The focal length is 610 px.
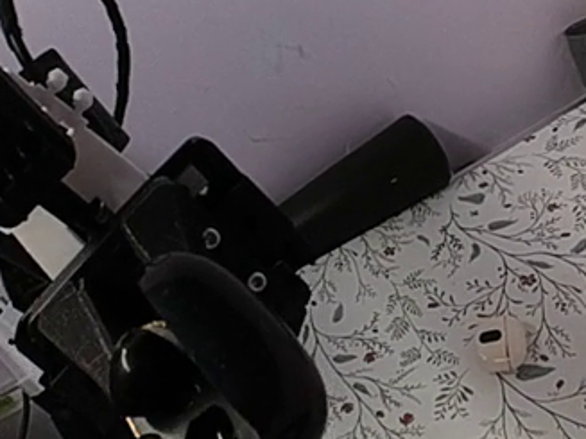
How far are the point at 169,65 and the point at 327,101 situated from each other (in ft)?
0.617

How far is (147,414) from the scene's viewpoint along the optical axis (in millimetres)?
115

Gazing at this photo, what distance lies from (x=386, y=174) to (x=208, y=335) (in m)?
0.589

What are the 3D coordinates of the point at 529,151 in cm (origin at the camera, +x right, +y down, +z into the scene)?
(28.3, -8.0, 69.1)

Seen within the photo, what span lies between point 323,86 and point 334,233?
0.552ft

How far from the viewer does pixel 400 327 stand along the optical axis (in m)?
0.567

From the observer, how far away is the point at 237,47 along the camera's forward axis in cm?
63.8

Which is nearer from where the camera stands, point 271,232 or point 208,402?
point 208,402

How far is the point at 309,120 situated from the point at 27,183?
0.548 meters

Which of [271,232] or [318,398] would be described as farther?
[271,232]

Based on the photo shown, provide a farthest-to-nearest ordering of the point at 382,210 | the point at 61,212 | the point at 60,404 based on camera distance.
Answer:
1. the point at 382,210
2. the point at 60,404
3. the point at 61,212

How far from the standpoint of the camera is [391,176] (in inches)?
26.63

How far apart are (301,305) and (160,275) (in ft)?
0.336

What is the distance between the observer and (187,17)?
0.607m

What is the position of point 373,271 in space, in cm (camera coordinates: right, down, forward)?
(8.5, 5.5, 64.3)

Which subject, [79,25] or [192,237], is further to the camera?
[79,25]

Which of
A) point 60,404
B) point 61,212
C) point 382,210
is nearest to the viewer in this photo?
point 61,212

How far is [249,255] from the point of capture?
0.214 m

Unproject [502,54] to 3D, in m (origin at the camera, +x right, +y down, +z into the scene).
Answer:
(0.271, -0.214, 0.742)

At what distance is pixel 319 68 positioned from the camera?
0.678 metres

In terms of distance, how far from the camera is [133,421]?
118 mm

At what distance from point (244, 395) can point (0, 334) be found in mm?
416

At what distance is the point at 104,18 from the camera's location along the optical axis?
1.911ft
